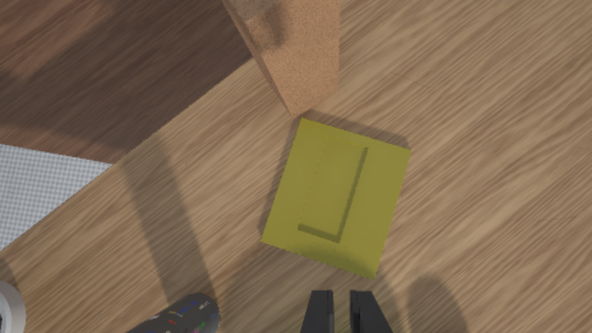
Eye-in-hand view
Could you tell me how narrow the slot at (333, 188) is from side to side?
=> around 48 mm
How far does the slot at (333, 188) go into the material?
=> around 4 mm
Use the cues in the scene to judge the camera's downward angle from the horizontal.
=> around 80°
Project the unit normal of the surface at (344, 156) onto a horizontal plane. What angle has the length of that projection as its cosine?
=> around 90°
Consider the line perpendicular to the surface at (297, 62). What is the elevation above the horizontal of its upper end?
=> around 0°
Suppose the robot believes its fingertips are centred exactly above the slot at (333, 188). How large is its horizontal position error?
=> around 60 mm
